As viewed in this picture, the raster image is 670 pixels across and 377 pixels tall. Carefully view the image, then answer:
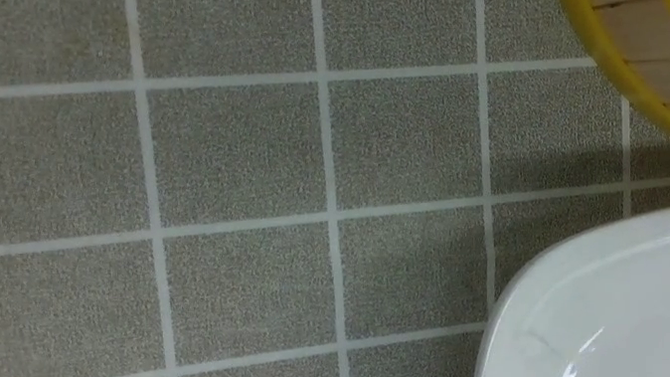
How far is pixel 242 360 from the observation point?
257mm

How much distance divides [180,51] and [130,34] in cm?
1.3

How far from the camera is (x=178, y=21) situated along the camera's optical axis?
24.5 centimetres

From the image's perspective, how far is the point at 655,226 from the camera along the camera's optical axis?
254 mm

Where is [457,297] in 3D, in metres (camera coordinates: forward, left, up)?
(0.270, -0.037, -0.033)

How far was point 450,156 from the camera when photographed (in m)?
0.265

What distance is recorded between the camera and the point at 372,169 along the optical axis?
0.260 meters

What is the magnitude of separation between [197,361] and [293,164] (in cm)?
6.1

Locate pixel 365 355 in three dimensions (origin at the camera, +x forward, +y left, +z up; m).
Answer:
(0.265, -0.009, -0.050)

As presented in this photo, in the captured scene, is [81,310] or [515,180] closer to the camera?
[81,310]

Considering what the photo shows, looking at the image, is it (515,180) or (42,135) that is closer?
(42,135)

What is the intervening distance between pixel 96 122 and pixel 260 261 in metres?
0.057

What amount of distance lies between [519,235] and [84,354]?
12.9 cm

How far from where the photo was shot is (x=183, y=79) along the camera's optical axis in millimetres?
247

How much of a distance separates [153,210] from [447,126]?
87 millimetres

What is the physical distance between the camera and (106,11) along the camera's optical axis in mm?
241

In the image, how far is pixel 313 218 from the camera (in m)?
0.258

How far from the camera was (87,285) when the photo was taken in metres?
0.247

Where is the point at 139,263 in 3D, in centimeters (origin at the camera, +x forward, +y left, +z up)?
(24.9, 5.2, -2.0)

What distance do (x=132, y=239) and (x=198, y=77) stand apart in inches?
1.85

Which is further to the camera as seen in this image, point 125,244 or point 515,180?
point 515,180
